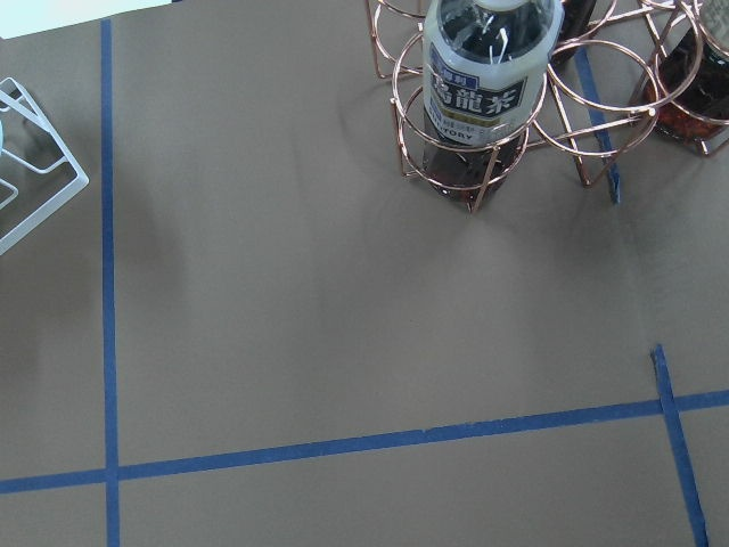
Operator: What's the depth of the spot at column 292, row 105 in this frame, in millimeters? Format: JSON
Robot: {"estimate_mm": 442}
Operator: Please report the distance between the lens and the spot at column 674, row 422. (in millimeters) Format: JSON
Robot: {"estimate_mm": 356}
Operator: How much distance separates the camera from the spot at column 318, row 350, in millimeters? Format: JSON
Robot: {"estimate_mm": 396}
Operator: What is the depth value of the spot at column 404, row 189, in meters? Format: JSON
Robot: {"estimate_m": 0.414}
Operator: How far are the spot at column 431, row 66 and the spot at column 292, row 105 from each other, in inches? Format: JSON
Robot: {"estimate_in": 8.2}
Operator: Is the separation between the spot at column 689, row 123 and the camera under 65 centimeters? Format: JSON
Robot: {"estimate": true}
